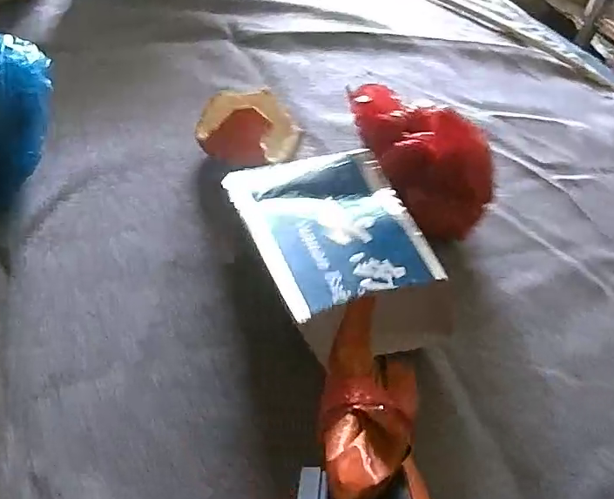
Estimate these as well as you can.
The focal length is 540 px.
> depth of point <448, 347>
7.9 inches
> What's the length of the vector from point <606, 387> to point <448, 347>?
3.1 inches
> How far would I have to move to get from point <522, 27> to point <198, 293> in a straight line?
20.8 inches
